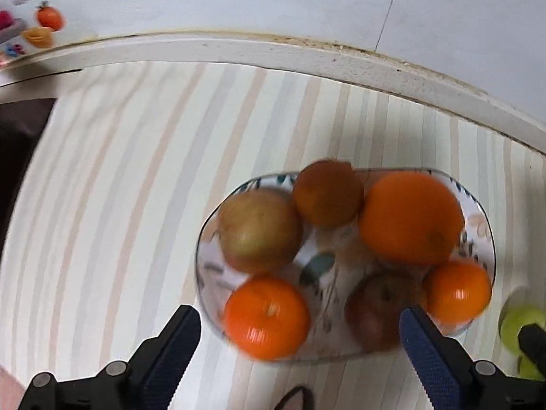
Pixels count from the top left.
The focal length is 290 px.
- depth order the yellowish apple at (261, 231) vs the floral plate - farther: The floral plate.
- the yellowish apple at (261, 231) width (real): 64mm.
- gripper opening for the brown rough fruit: 52mm.
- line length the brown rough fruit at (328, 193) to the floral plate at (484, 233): 172mm.
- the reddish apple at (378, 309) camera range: 191mm.
